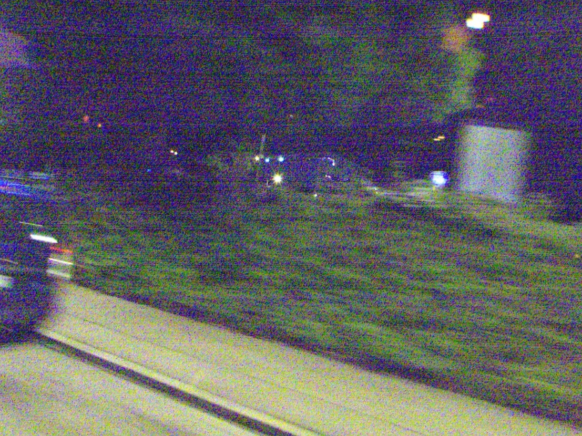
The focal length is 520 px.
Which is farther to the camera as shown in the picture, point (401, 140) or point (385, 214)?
point (401, 140)

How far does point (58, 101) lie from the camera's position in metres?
16.0

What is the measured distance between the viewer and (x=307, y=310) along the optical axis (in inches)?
327

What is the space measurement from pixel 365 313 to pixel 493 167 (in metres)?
6.30

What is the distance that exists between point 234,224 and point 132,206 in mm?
3733

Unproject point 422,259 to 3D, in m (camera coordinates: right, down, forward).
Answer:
(2.35, 0.71, 9.19)

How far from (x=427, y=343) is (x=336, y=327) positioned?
1433 mm

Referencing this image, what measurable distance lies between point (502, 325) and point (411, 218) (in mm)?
4400

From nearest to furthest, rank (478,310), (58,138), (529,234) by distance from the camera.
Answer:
(478,310)
(529,234)
(58,138)

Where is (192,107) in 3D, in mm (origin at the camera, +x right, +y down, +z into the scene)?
(-2224, -2406, 11943)

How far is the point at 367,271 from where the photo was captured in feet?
29.8

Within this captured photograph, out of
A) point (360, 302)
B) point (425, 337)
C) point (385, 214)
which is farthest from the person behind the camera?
point (385, 214)

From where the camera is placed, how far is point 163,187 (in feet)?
51.6

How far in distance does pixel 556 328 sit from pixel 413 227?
4166 mm

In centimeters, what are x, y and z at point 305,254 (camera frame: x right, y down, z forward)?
(29, 69, 1016)

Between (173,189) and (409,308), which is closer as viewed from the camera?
(409,308)

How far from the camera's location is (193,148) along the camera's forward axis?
180ft

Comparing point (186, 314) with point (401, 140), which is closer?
point (186, 314)

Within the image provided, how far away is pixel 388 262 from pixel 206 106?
5.58 m

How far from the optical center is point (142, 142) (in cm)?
3436

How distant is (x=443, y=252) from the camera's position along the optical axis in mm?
9626

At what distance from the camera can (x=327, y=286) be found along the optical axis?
893 centimetres

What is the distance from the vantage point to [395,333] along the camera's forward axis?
24.2ft
